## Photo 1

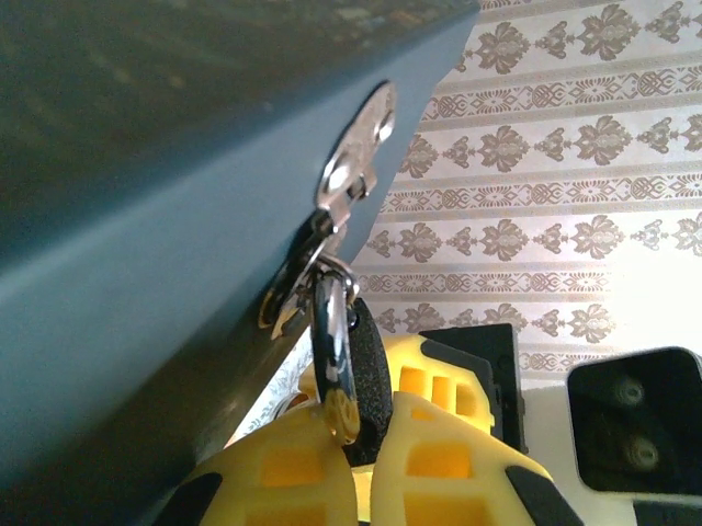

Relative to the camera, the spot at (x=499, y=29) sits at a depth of 24 inches.
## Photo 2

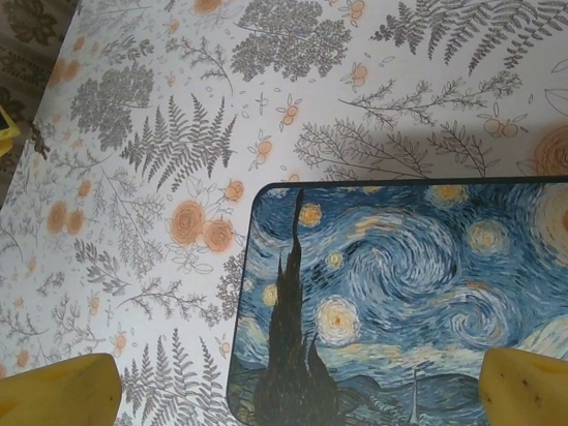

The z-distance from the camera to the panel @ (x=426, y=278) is 7 inches.
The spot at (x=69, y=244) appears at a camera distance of 18 inches.
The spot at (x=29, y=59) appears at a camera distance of 24 inches.
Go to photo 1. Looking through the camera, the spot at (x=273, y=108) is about 2 inches away.
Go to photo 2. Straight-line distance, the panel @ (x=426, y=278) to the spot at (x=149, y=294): 11 inches.
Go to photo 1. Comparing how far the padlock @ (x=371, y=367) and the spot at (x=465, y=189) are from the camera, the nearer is the padlock @ (x=371, y=367).
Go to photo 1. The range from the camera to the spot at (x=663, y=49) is 22 inches.
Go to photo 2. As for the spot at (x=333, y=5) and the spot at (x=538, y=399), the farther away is the spot at (x=333, y=5).
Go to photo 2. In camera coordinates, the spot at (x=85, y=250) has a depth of 17 inches.
